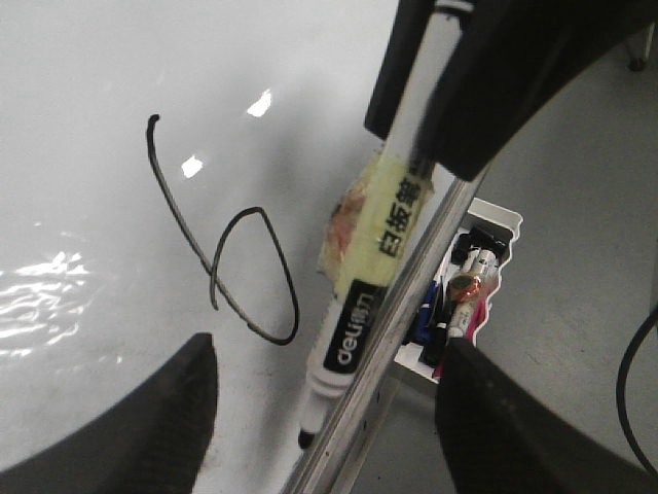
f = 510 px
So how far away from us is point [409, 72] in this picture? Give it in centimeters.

14.9 cm.

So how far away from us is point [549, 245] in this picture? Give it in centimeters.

139.7 cm.

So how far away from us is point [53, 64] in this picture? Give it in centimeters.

16.4 cm.

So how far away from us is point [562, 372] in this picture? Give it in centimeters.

115.5 cm.

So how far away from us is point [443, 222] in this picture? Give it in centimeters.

32.3 cm.

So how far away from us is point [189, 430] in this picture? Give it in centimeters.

9.0 cm.

